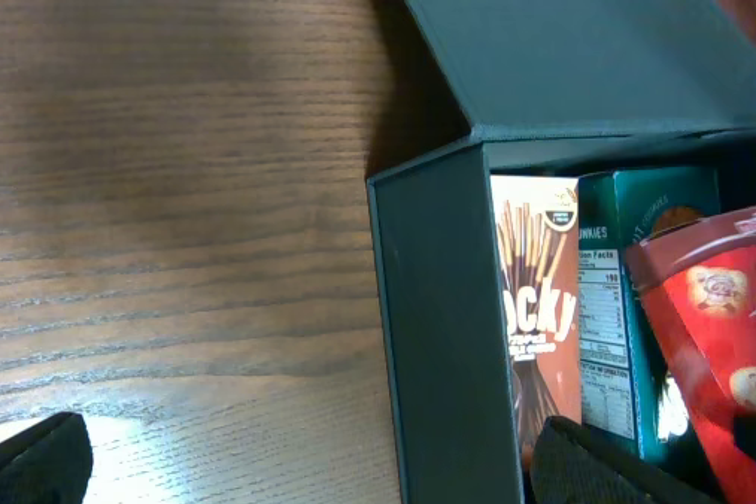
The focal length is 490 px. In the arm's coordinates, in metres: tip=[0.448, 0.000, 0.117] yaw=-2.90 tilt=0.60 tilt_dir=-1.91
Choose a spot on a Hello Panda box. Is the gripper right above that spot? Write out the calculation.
Hello Panda box: pixel (707, 269)
Going straight down, the gripper lands at: (205, 354)
Gap right in the picture ≈ 0.203 m
Gap up in the picture ≈ 0.039 m
Picture right, in the arm's axes = (cos(yaw), sin(yaw)) = (cos(-2.90), sin(-2.90)) = (-0.971, -0.239)
Picture up, in the arm's axes = (-sin(yaw), cos(yaw)) = (0.239, -0.971)
Move = gap right · picture right + gap up · picture up = 0.203 · (-0.971, -0.239) + 0.039 · (0.239, -0.971) = (-0.188, -0.086) m
Goal = tip + move = (0.448, 0.000) + (-0.188, -0.086) = (0.260, -0.086) m
Length of the move = √((-0.188)² + (-0.086)²) = 0.207 m
Lined up (within 0.02 m)? 0.207 ≥ 0.02, so no
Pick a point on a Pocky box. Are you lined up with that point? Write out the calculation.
Pocky box: pixel (534, 200)
Going straight down, the gripper lands at: (205, 354)
Gap right in the picture ≈ 0.150 m
Gap up in the picture ≈ 0.073 m
Picture right, in the arm's axes = (cos(yaw), sin(yaw)) = (cos(-2.90), sin(-2.90)) = (-0.971, -0.239)
Picture up, in the arm's axes = (-sin(yaw), cos(yaw)) = (0.239, -0.971)
Move = gap right · picture right + gap up · picture up = 0.150 · (-0.971, -0.239) + 0.073 · (0.239, -0.971) = (-0.128, -0.107) m
Goal = tip + move = (0.448, 0.000) + (-0.128, -0.107) = (0.320, -0.107) m
Length of the move = √((-0.128)² + (-0.107)²) = 0.167 m
Lined up (within 0.02 m)? 0.167 ≥ 0.02, so no
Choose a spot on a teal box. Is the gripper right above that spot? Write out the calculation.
Teal box: pixel (637, 202)
Going straight down, the gripper lands at: (205, 354)
Gap right in the picture ≈ 0.203 m
Gap up in the picture ≈ 0.074 m
Picture right, in the arm's axes = (cos(yaw), sin(yaw)) = (cos(-2.90), sin(-2.90)) = (-0.971, -0.239)
Picture up, in the arm's axes = (-sin(yaw), cos(yaw)) = (0.239, -0.971)
Move = gap right · picture right + gap up · picture up = 0.203 · (-0.971, -0.239) + 0.074 · (0.239, -0.971) = (-0.179, -0.120) m
Goal = tip + move = (0.448, 0.000) + (-0.179, -0.120) = (0.269, -0.120) m
Length of the move = √((-0.179)² + (-0.120)²) = 0.216 m
Lined up (within 0.02 m)? 0.216 ≥ 0.02, so no
